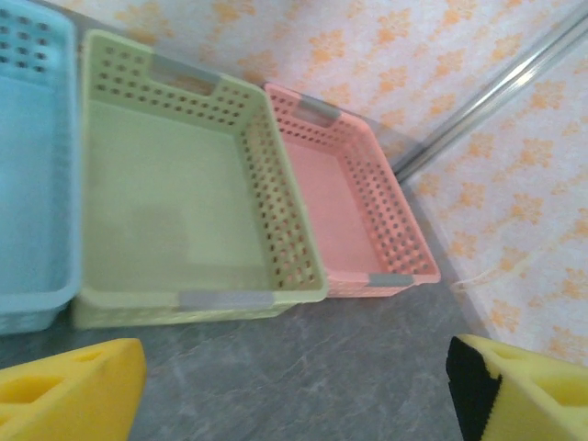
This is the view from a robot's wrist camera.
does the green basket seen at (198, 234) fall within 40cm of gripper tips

Yes

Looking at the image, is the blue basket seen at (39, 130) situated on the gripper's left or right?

left

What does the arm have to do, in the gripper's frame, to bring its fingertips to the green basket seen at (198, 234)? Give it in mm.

103 left, 111 down and 273 forward

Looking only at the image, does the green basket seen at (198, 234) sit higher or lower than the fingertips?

Higher

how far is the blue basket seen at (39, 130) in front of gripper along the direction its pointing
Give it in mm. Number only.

281

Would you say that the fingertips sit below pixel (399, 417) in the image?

No

